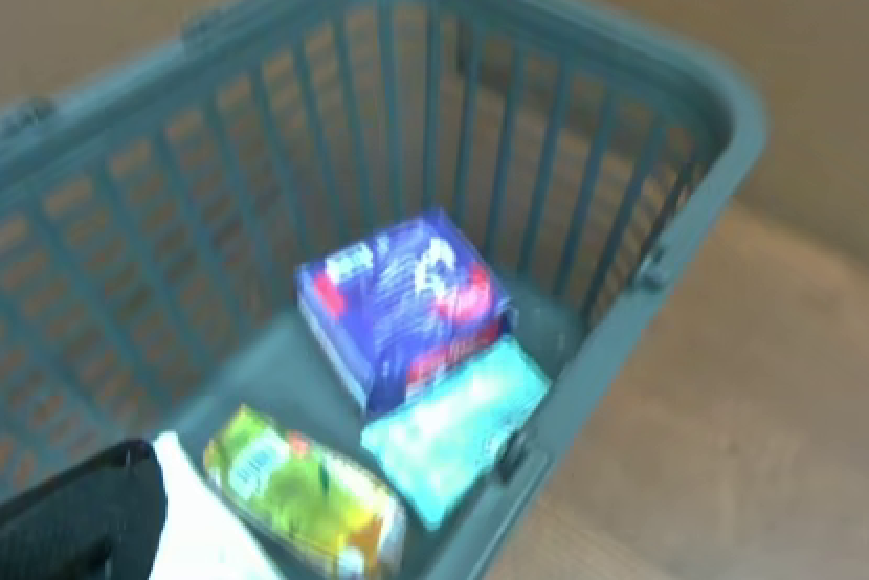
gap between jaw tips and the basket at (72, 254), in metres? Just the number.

0.352

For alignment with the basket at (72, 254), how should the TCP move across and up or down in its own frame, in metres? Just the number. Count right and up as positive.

(-0.233, -0.093)

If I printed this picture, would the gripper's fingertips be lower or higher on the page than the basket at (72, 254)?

lower

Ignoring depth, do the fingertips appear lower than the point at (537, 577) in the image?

no

